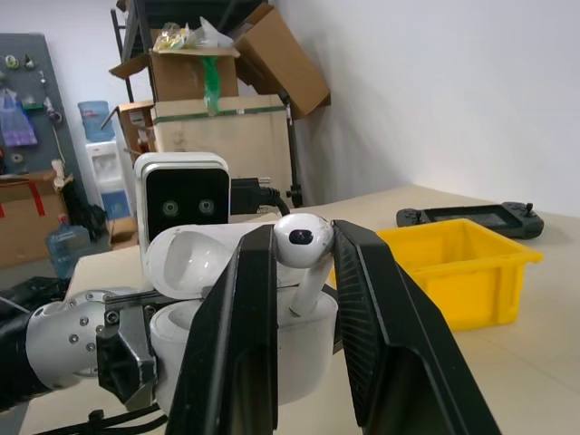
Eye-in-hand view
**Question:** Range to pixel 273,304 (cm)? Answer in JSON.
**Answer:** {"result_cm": 6.4}

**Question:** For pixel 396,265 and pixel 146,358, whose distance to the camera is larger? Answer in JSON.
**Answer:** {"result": "pixel 146,358"}

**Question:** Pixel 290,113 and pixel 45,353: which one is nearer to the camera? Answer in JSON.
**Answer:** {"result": "pixel 45,353"}

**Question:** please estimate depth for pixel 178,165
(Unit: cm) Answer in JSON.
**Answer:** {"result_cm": 17.2}

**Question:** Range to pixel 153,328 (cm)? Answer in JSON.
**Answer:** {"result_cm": 11.7}

